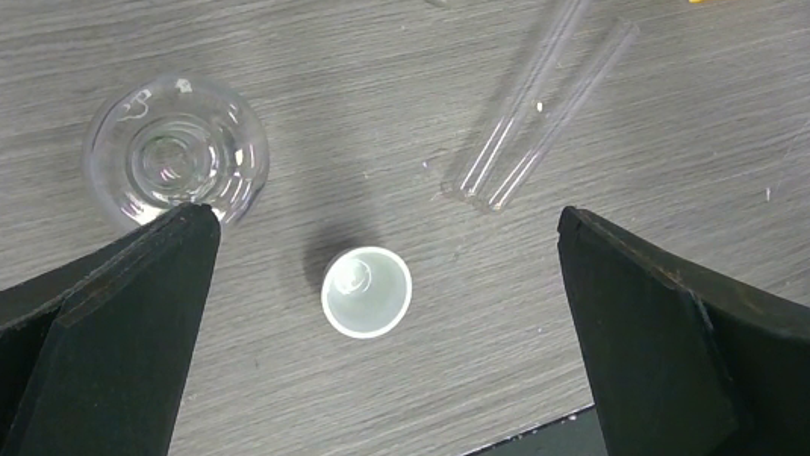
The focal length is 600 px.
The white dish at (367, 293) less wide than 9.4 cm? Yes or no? yes
